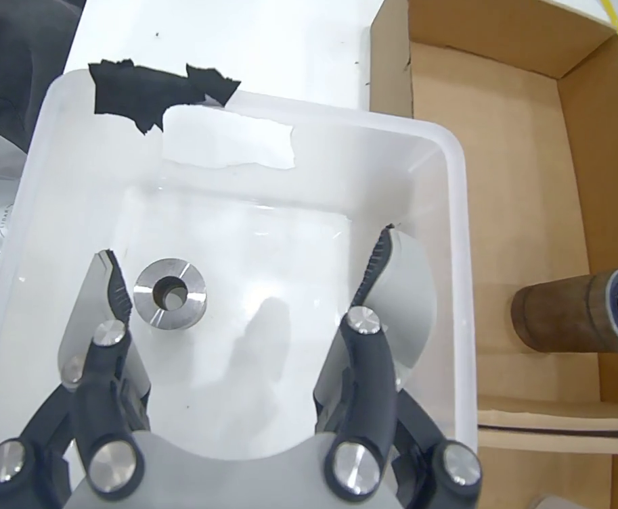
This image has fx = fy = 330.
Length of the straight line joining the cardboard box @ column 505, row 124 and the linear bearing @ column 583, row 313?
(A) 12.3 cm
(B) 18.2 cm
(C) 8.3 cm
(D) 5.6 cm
B
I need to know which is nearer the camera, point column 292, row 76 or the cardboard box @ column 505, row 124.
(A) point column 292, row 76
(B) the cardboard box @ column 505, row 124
A
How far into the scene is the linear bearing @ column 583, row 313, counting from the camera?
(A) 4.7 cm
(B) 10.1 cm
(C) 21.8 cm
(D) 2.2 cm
C
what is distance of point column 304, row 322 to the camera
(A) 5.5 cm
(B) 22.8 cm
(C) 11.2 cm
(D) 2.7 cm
B
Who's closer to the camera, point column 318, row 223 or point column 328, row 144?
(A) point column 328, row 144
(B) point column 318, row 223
A
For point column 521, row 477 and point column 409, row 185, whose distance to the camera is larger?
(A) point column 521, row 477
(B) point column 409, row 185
A
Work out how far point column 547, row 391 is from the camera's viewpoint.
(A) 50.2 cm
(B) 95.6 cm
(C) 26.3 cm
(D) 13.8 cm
C
